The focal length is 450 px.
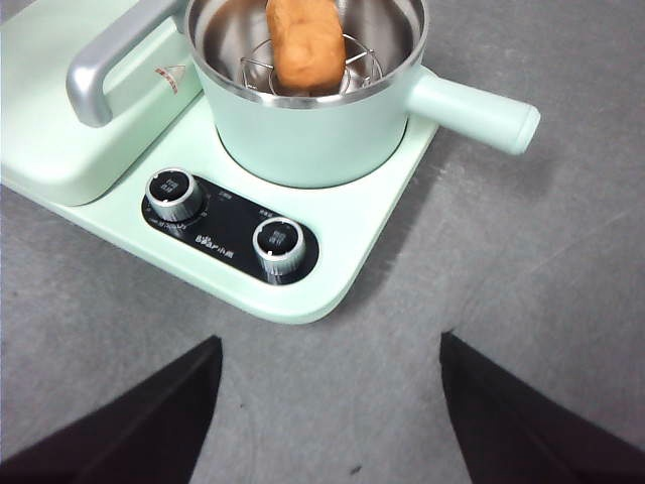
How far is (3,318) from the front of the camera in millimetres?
342

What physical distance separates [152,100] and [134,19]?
0.054m

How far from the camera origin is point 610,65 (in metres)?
0.470

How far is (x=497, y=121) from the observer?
28.0cm

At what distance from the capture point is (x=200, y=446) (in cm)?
10.8

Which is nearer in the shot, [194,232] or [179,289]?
[194,232]

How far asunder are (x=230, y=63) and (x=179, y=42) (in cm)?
5.3

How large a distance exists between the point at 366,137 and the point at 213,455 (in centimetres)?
23.0

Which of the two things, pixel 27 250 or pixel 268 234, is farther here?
pixel 27 250

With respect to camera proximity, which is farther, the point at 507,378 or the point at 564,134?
the point at 564,134

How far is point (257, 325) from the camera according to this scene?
0.339m

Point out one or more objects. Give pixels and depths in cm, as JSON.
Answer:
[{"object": "brown potato", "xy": [304, 42], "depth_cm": 29.7}]

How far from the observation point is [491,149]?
16.45 inches

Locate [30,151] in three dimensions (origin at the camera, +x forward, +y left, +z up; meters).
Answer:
(0.307, 0.202, 0.060)

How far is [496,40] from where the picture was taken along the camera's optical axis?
1.609 feet

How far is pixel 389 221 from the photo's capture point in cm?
38.2

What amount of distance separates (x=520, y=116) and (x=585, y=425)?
23.6 cm

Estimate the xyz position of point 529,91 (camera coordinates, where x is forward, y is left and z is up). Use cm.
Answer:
(45.3, -19.7, 14.8)
